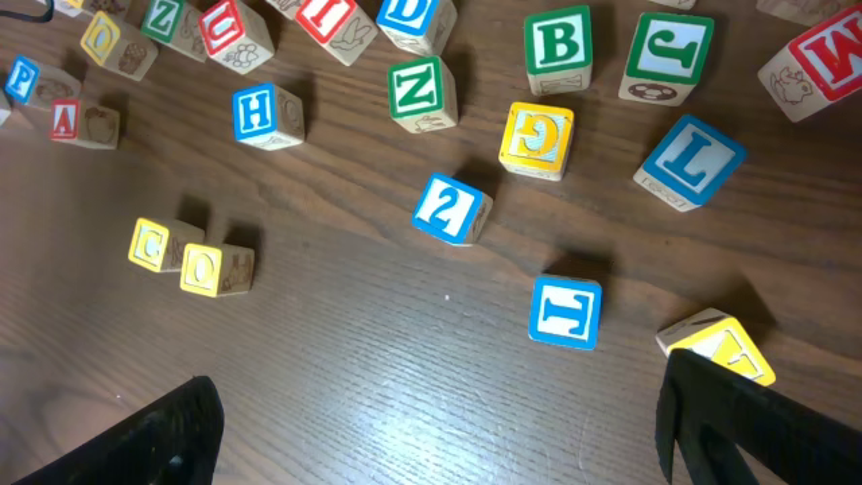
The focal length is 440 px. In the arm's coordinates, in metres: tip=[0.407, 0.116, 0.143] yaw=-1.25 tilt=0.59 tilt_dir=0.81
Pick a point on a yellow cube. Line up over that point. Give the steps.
Yellow cube: pixel (540, 125)
Spot straight below the gripper: (510, 326)
Offset right in the picture ≈ 0.019 m
Offset up in the picture ≈ 0.098 m
Picture right, in the arm's axes = (cos(yaw), sin(yaw)) = (cos(-1.25), sin(-1.25)) = (0.315, -0.949)
Picture up, in the arm's axes = (-sin(yaw), cos(yaw)) = (0.949, 0.315)
Move = offset right × picture right + offset up × picture up = 0.019 × (0.315, -0.949) + 0.098 × (0.949, 0.315) = (0.099, 0.013) m
Goal = tip + move = (0.407, 0.116) + (0.099, 0.013) = (0.506, 0.129) m
Length of the move = √(0.099² + 0.013²) = 0.100 m
Lined up to begin with (within 0.02 m)? 0.100 ≥ 0.02, so no
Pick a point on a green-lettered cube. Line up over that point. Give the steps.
Green-lettered cube: pixel (558, 31)
Spot straight below the gripper: (510, 326)
Offset right in the picture ≈ 0.028 m
Offset up in the picture ≈ 0.142 m
Picture right, in the arm's axes = (cos(yaw), sin(yaw)) = (cos(-1.25), sin(-1.25)) = (0.315, -0.949)
Picture up, in the arm's axes = (-sin(yaw), cos(yaw)) = (0.949, 0.315)
Move = offset right × picture right + offset up × picture up = 0.028 × (0.315, -0.949) + 0.142 × (0.949, 0.315) = (0.144, 0.018) m
Goal = tip + move = (0.407, 0.116) + (0.144, 0.018) = (0.551, 0.134) m
Length of the move = √(0.144² + 0.018²) = 0.145 m
Lined up to begin with (within 0.02 m)? 0.145 ≥ 0.02, so no
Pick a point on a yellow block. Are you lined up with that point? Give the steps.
Yellow block: pixel (148, 248)
Spot straight below the gripper: (510, 326)
Offset right in the picture ≈ -0.228 m
Offset up in the picture ≈ 0.043 m
Picture right, in the arm's axes = (cos(yaw), sin(yaw)) = (cos(-1.25), sin(-1.25)) = (0.315, -0.949)
Picture up, in the arm's axes = (-sin(yaw), cos(yaw)) = (0.949, 0.315)
Move = offset right × picture right + offset up × picture up = -0.228 × (0.315, -0.949) + 0.043 × (0.949, 0.315) = (-0.031, 0.230) m
Goal = tip + move = (0.407, 0.116) + (-0.031, 0.230) = (0.376, 0.346) m
Length of the move = √((-0.031)² + 0.230²) = 0.232 m
Lined up (within 0.02 m)? 0.232 ≥ 0.02, so no
